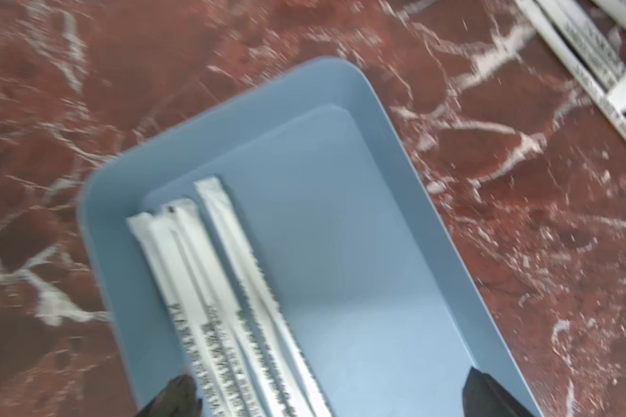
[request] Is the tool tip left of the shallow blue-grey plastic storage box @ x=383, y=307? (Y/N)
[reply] Y
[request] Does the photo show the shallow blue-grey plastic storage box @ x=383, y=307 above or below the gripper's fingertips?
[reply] above
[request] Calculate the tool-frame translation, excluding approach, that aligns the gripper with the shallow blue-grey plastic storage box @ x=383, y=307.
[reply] right by 3.4 cm, down by 5.7 cm
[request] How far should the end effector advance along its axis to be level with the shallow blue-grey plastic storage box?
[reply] 9.2 cm
